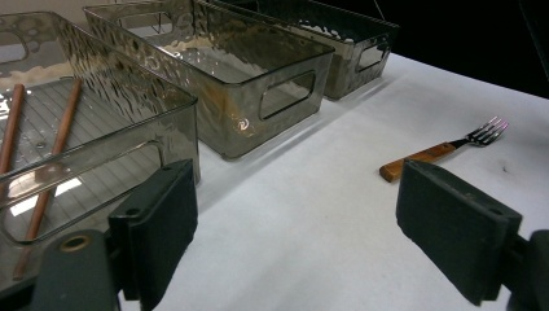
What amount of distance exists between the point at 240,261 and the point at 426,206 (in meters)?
0.133

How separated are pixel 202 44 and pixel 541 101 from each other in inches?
21.82

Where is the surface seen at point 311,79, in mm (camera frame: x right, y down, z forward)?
(43, -88, 325)

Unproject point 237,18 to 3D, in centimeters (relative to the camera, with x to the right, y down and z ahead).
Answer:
(-5.0, -18.4, 37.7)

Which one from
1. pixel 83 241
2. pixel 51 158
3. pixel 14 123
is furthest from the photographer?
pixel 14 123

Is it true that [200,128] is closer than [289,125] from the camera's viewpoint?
Yes

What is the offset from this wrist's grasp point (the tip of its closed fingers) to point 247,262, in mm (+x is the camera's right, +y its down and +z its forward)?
(-27, 62, 70)

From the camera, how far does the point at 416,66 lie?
510mm

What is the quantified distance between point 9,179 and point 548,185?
1.385 ft

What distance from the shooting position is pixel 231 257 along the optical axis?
185mm

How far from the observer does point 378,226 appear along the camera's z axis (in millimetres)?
219

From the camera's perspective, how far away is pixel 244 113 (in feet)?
0.771

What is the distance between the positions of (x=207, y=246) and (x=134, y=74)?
0.513 ft

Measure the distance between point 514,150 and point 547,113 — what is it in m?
0.166

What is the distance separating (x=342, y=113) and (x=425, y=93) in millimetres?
166

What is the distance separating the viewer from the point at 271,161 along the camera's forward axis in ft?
0.873

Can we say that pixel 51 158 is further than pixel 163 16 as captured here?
No

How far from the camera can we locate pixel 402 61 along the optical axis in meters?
0.527

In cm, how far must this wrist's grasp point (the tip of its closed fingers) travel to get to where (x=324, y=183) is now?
14.2

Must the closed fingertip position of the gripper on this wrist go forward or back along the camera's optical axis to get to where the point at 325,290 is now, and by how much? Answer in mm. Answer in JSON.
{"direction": "forward", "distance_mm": 61}

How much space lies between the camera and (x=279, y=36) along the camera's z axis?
34.3 cm

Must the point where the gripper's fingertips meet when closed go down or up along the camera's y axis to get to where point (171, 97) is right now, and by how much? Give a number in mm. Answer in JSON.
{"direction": "up", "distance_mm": 51}

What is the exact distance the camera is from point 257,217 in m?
0.213

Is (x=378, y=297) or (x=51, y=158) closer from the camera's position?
(x=51, y=158)

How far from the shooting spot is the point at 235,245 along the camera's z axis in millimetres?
192

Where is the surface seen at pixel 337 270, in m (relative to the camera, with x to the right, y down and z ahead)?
(0.042, 0.076, 0.186)

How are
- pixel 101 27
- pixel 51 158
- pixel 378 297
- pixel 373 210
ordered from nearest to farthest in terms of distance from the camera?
pixel 51 158
pixel 378 297
pixel 373 210
pixel 101 27
